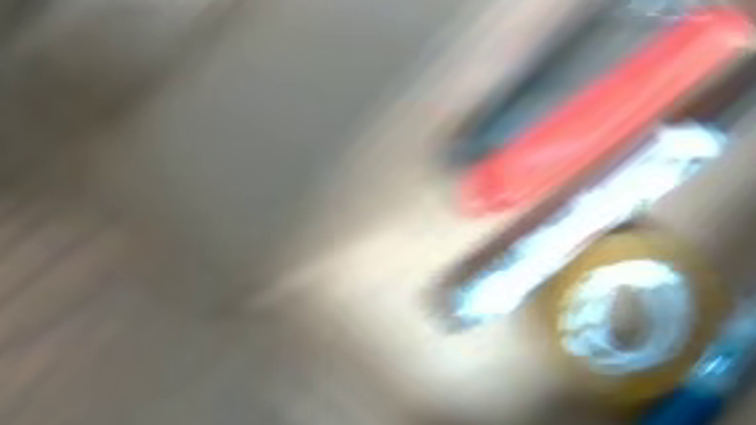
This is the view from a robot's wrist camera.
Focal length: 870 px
<question>Within the frame, could more equal-width items be lined up side by side to the right of the tape roll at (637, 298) than to its left? Format: JSON</question>
<answer>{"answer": "no"}</answer>
<question>Suppose someone pokes the tape roll so it slides right in the picture; does it go toward the centre or away from the centre of the frame? Format: JSON</question>
<answer>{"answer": "away from the centre"}</answer>
